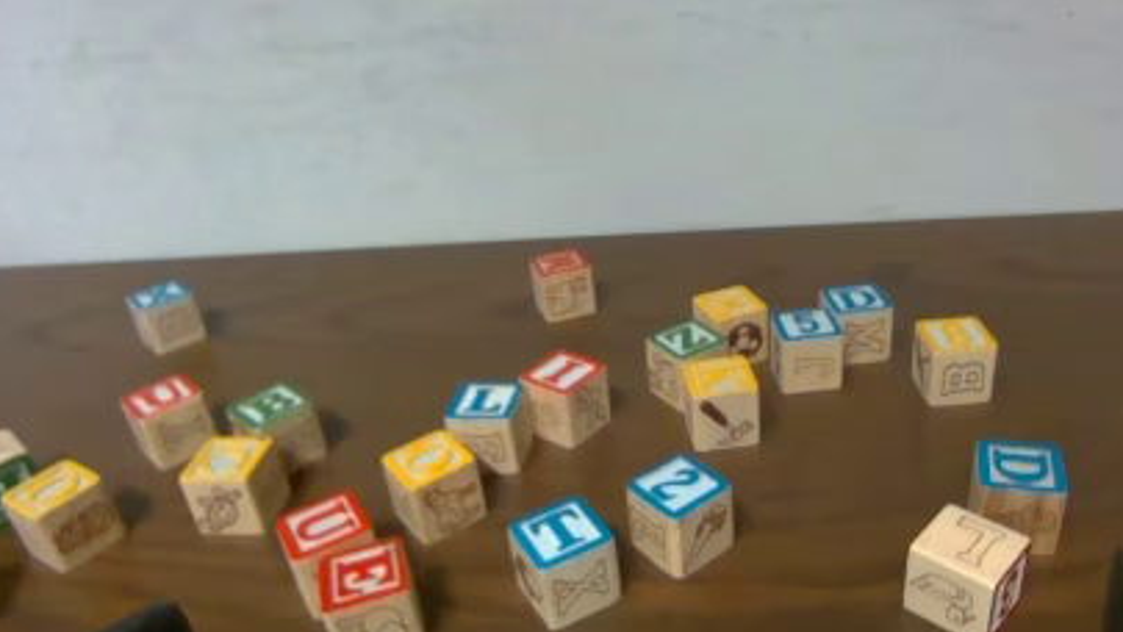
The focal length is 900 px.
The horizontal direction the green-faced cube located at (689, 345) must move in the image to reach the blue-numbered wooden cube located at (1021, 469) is right.
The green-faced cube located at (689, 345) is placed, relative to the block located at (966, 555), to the left in this shot.
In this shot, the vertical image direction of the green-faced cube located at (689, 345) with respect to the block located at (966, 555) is up.
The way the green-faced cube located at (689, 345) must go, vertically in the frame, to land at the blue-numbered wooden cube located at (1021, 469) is down.
